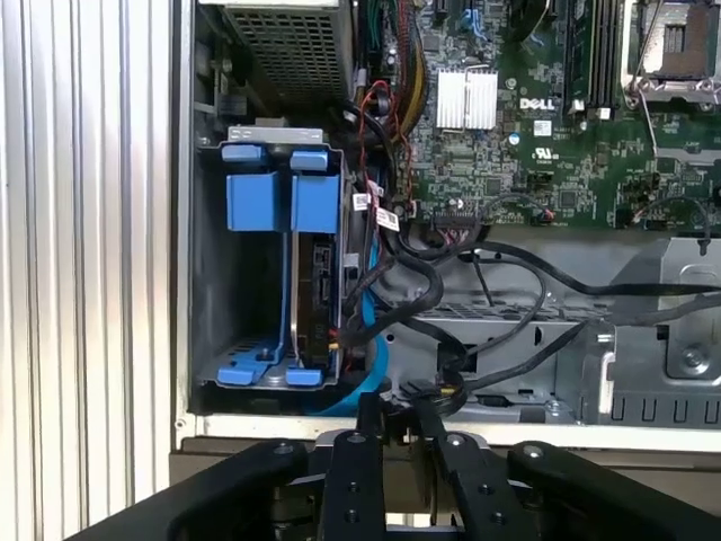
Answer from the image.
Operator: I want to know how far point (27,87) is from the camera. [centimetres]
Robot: Depth: 35.5 centimetres.
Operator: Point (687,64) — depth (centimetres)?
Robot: It's 33.3 centimetres away.
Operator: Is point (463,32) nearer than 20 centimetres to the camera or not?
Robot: nope
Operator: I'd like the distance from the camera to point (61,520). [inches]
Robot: Point (61,520) sits about 14.5 inches away.
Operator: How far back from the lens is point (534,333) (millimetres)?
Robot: 267 millimetres, roughly.
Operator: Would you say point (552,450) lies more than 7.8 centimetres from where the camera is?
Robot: yep
